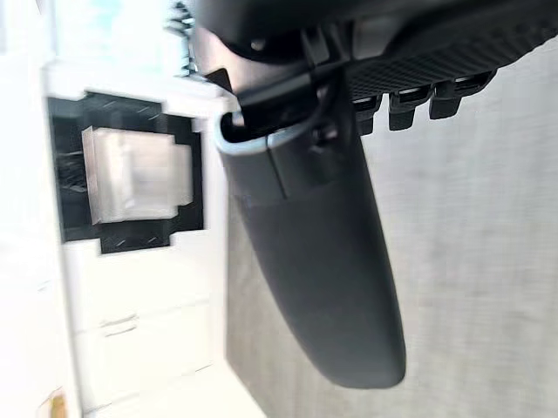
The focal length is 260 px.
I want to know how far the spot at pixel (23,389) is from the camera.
around 41.3 in
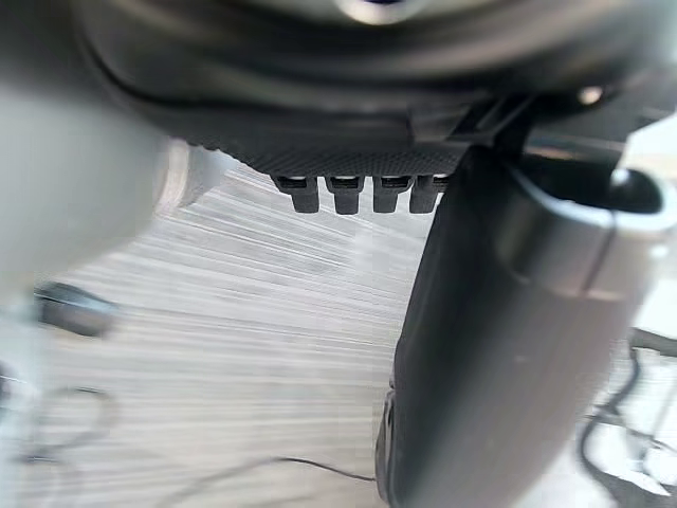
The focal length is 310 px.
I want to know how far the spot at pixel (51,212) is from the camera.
around 3.8 in
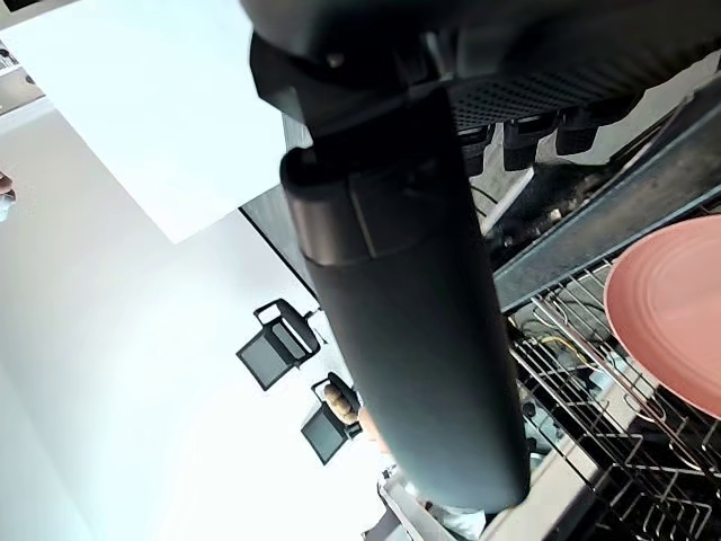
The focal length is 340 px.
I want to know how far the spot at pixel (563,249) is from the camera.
around 7.7 in
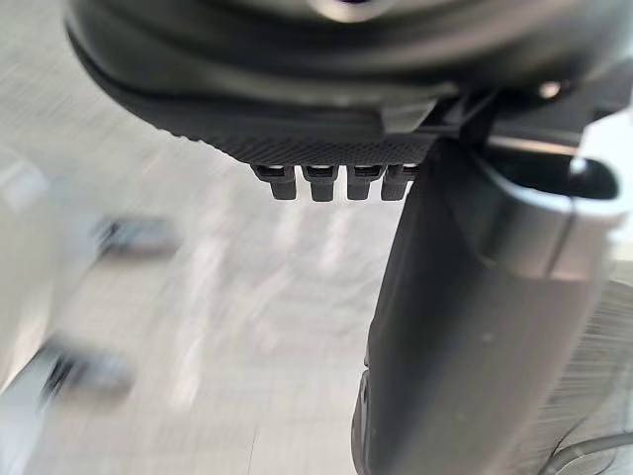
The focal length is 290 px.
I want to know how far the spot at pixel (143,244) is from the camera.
around 22.1 in
